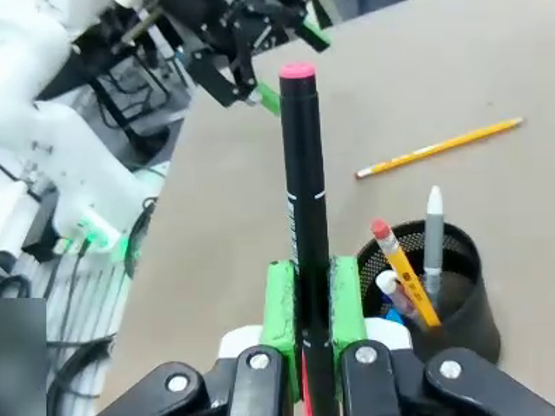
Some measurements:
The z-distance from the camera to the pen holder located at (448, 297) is 12.4 inches.
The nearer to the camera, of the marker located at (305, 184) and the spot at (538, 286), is the marker located at (305, 184).
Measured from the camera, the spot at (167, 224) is 23.6 inches away.
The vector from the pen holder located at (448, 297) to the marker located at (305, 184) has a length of 9.0 inches.
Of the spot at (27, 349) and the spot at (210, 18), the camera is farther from the spot at (27, 349).
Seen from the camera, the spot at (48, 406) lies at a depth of 25.6 inches.
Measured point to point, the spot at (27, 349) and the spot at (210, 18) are 25.2 inches apart.
